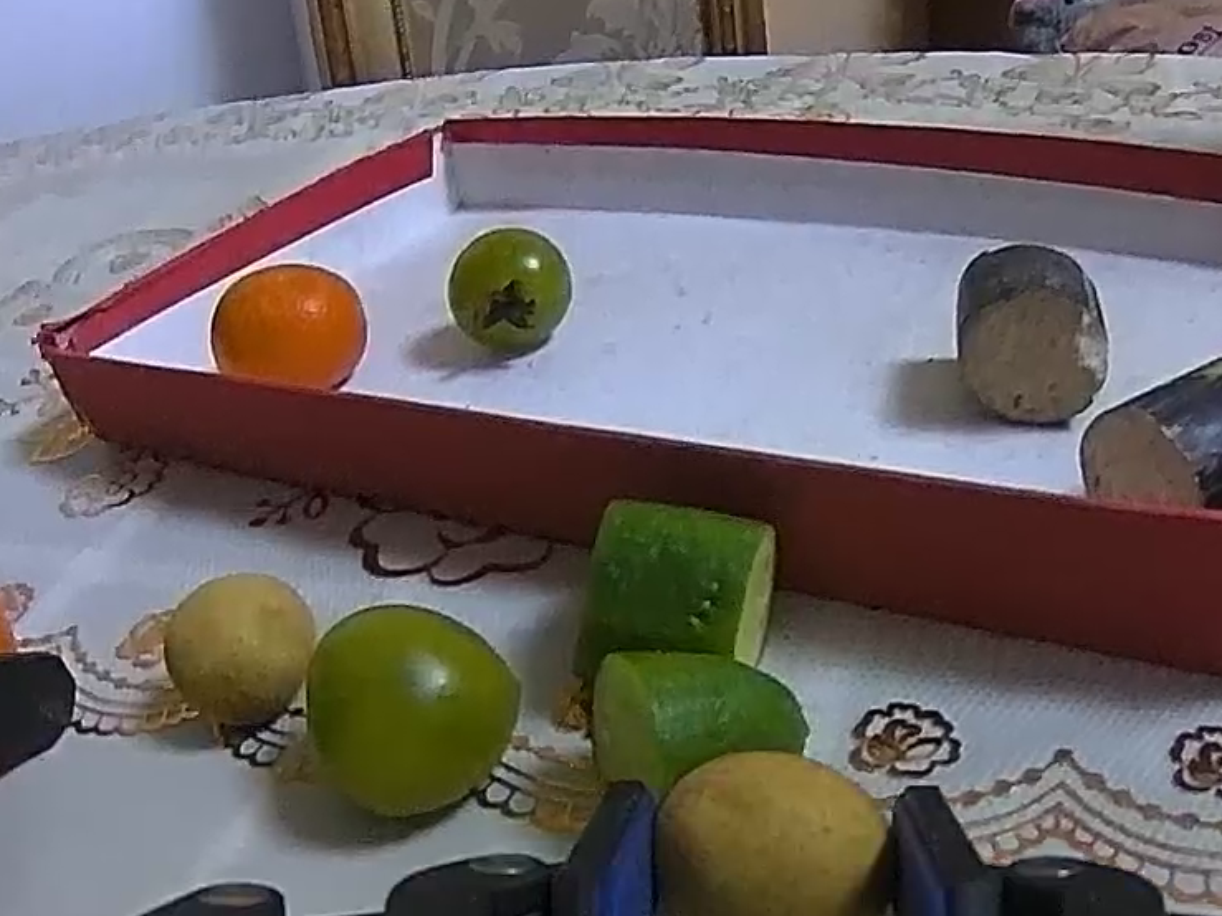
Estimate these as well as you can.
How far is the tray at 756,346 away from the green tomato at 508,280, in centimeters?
6.9 cm.
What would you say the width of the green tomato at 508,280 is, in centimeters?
3.4 cm.
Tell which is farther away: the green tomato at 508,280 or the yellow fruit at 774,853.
The green tomato.
